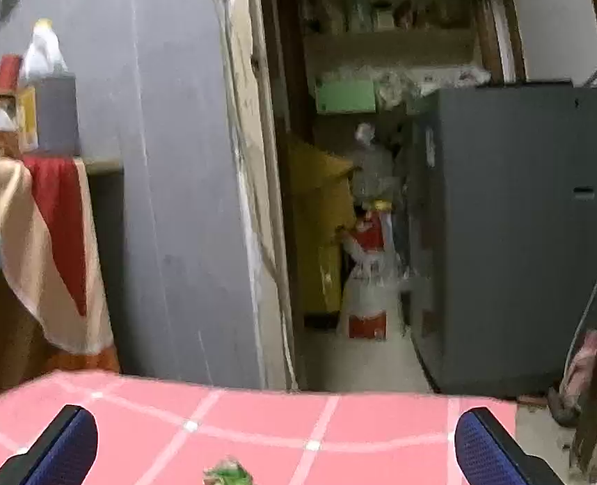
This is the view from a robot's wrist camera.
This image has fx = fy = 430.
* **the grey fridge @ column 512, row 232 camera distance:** 960 millimeters.
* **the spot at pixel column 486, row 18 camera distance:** 1587 millimeters.
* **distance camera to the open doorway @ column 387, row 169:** 1575 millimeters.
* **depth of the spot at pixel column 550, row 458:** 809 millimeters.
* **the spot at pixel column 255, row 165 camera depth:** 672 millimeters.
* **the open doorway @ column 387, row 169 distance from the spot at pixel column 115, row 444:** 1436 millimeters.
